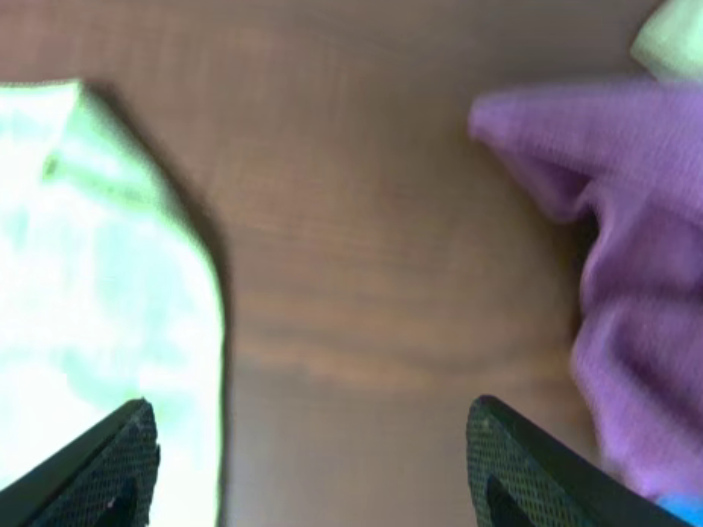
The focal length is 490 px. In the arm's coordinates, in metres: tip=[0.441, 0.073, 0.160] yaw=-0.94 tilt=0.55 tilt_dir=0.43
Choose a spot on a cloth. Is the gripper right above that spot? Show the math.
Cloth: pixel (25, 304)
Going straight down, the gripper lands at: (266, 356)
Gap right in the image ≈ -0.124 m
Gap up in the image ≈ 0.026 m
Image right, in the arm's axes = (cos(yaw), sin(yaw)) = (cos(-0.94), sin(-0.94)) = (0.590, -0.808)
Image up, in the arm's axes = (-sin(yaw), cos(yaw)) = (0.808, 0.590)
Move = gap right * image right + gap up * image up = -0.124 * (0.590, -0.808) + 0.026 * (0.808, 0.590) = (-0.052, 0.116) m
Target = tip + move = (0.441, 0.073) + (-0.052, 0.116) = (0.389, 0.189) m
Length of the move = sqrt((-0.052)^2 + 0.116^2) = 0.127 m
Lined up (within 0.02 m)? 0.127 >= 0.02, so no
